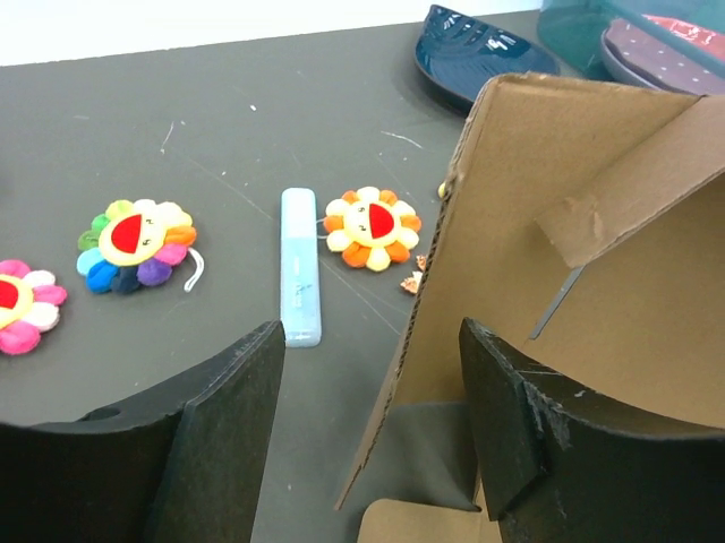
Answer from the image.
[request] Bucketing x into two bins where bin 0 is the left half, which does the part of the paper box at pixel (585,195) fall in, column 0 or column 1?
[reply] column 1
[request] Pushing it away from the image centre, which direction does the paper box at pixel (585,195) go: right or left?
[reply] right
